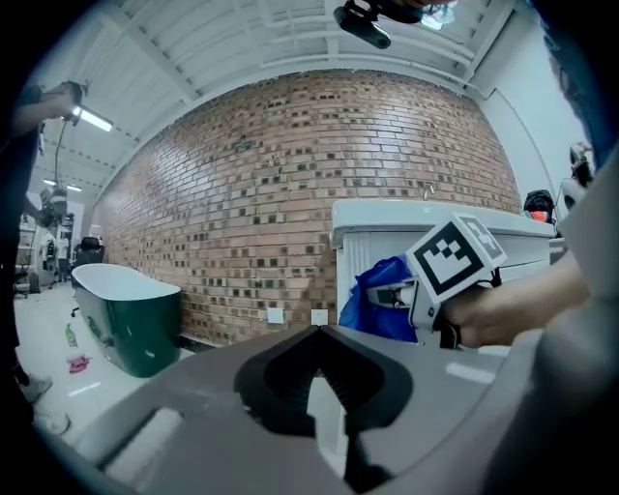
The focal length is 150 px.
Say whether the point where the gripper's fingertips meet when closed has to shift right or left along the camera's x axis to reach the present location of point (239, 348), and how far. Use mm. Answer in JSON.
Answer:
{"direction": "left", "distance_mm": 49}

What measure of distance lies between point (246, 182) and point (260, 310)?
0.783 metres

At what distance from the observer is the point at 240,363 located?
0.170 feet

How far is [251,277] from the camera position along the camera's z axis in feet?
2.560

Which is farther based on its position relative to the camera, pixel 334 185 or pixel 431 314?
pixel 334 185

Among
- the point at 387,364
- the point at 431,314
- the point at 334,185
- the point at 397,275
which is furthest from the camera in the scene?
the point at 334,185

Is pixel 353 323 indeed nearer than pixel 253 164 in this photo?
Yes

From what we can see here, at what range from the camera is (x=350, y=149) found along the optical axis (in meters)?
0.753

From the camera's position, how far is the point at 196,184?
0.867 m

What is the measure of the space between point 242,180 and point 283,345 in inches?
39.43

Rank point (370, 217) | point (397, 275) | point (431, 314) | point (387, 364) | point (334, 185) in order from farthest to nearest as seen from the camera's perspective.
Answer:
point (334, 185) → point (370, 217) → point (397, 275) → point (431, 314) → point (387, 364)

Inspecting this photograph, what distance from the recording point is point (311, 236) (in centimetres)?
75.5

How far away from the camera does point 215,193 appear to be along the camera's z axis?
0.839m

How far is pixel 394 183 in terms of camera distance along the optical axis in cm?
71.9

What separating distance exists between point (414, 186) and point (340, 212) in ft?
2.538

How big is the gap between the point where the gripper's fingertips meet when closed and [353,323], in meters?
0.131

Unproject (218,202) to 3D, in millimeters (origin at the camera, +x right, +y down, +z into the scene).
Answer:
(-632, -319, 832)

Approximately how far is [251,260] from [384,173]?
2.962 ft

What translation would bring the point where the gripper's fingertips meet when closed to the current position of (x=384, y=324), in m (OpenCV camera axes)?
(0.100, 0.060, 0.089)

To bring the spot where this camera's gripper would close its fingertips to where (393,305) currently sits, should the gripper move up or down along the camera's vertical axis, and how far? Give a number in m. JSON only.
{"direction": "down", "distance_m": 0.022}

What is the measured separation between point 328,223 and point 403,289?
616mm

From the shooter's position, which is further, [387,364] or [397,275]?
[397,275]

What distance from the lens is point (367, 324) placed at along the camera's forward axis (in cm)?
21.7

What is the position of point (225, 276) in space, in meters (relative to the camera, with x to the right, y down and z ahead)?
(-0.537, 0.153, 0.801)

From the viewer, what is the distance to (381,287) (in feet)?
0.656

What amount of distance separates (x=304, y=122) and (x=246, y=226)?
800 mm

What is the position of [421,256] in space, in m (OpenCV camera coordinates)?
(0.111, 0.006, 0.132)
